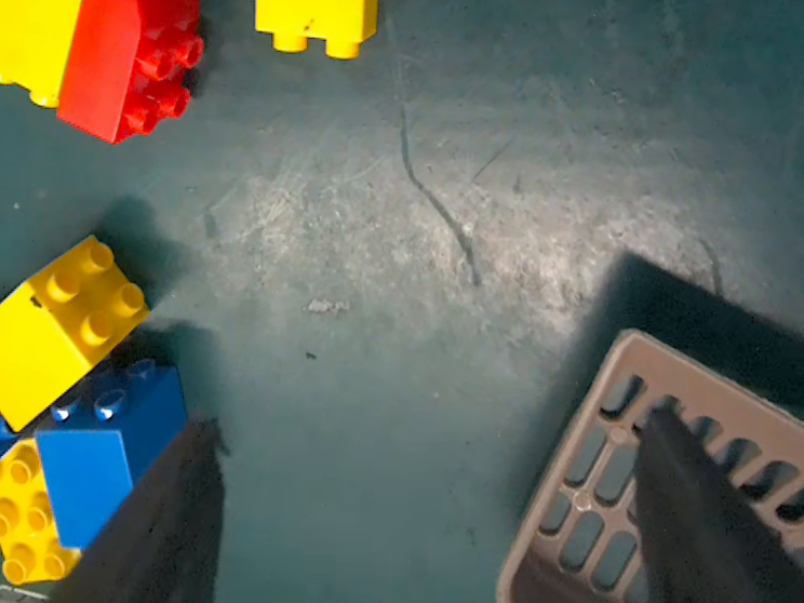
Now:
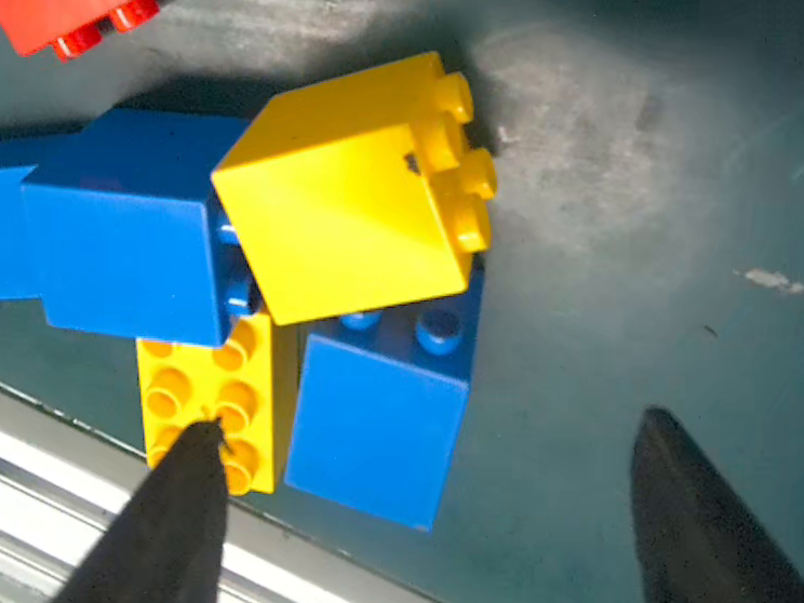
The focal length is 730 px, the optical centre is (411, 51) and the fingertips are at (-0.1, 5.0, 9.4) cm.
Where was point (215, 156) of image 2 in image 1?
out of view
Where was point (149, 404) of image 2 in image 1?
out of view
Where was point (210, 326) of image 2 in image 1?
out of view
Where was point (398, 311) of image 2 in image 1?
[77, 398]
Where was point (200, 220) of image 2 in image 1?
out of view
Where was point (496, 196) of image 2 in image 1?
[153, 311]
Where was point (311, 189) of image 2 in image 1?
[0, 336]
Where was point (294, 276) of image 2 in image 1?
[10, 394]
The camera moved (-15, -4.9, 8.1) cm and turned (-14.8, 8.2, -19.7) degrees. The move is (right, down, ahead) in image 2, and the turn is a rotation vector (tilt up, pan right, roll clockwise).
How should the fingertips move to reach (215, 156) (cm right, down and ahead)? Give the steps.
Match in image 1: out of view, so can't triangulate
Depth by eye: about 14.7 cm
Right of the camera = (x - centre x) * depth / focal length = (215 - 411) * 14.7 / 730 = -3.9 cm
Down from the camera = (y - centre y) * depth / focal length = (156 - 51) * 14.7 / 730 = 2.1 cm
Offset = (right, down, depth) - fingertips = (-3.9, 2.1, 14.7) - (-0.1, 5.0, 9.4) = (-3.8, -2.9, 5.3) cm
Would closing now pinch that exact spot? no
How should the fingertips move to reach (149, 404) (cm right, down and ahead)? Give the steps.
Match in image 1: out of view, so can't triangulate
Depth by eye: about 16.5 cm
Right of the camera: about -5.9 cm
Down from the camera: about 7.5 cm
Offset = (right, down, depth) - fingertips = (-5.9, 7.5, 16.5) - (-0.1, 5.0, 9.4) = (-5.8, 2.5, 7.1) cm
Would closing now pinch that exact spot? no
